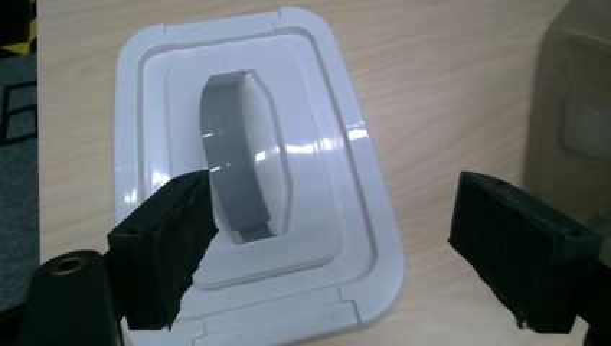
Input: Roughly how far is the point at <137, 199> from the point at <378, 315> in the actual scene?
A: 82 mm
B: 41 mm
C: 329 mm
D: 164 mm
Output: D
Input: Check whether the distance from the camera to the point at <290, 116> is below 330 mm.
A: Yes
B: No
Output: A
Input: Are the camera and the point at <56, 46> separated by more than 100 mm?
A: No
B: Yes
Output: B
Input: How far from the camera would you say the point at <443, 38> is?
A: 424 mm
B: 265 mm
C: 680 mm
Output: B
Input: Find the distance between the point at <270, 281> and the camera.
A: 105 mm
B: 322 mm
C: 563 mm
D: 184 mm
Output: D
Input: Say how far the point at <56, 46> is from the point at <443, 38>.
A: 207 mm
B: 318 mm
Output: B
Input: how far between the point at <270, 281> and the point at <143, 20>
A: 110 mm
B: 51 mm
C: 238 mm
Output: C
